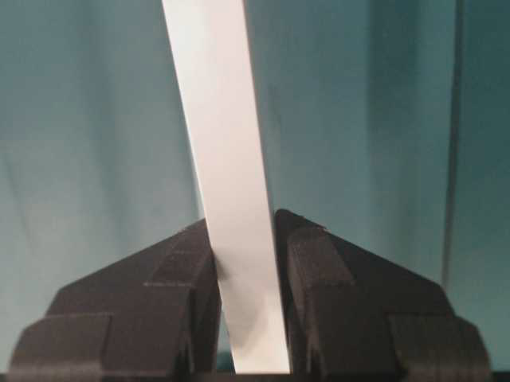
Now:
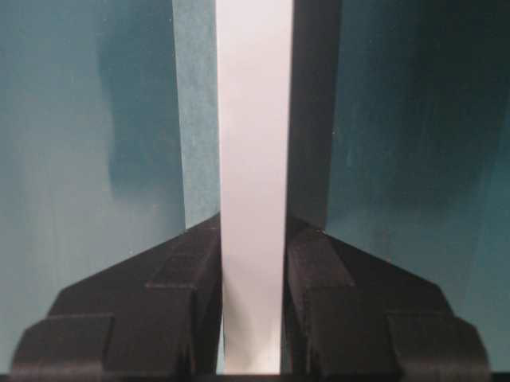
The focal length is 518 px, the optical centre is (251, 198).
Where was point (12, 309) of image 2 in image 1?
[100, 137]
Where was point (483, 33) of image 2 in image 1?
out of view
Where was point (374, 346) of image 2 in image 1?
on the gripper
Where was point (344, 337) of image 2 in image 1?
on the gripper
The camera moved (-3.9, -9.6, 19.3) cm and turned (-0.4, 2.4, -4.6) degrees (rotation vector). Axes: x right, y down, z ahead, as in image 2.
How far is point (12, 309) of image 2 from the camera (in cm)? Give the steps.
Same point in image 1: (100, 137)
Lens distortion: small
Corrected for the turn = (100, 137) rotated by (0.4, -2.4, 4.6) degrees = (82, 120)
Parallax in y = 120 - 309 = -189 px
Pixels from centre = 120 - 198 = -78 px
Depth = (focal length * move down - pixels from centre * move ahead) / parallax = (518 * (-9.6) - (-78) * 19.3) / (-189) = (-4972.8 - (-1505.4)) / (-189) = -3467.4 / (-189) = 18.3 cm
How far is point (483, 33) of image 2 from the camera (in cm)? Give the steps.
Same point in image 1: out of view, so can't triangulate
Depth by eye: about 13.8 cm
